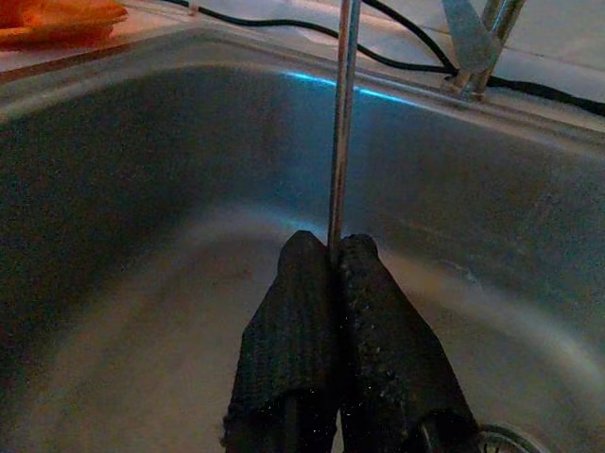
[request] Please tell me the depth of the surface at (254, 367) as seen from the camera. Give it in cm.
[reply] The surface at (254, 367) sits about 5.9 cm away.
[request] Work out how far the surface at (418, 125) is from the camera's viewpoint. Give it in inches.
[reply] Around 12.4 in.
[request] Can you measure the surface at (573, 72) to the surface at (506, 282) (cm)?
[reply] 20.1 cm
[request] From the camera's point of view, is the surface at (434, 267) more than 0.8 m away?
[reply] no
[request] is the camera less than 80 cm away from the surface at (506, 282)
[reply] yes
